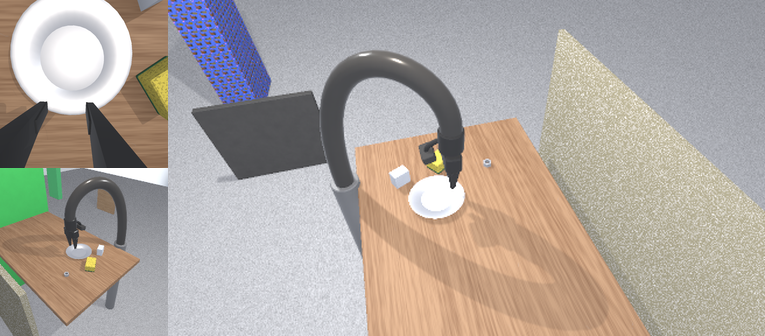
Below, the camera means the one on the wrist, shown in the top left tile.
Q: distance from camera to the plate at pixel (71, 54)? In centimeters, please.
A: 16.9 cm
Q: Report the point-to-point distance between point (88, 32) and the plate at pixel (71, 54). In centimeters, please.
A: 3.9 cm
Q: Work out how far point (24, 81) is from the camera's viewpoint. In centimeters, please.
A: 16.2 cm
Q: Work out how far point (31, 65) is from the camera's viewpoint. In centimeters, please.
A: 16.3 cm
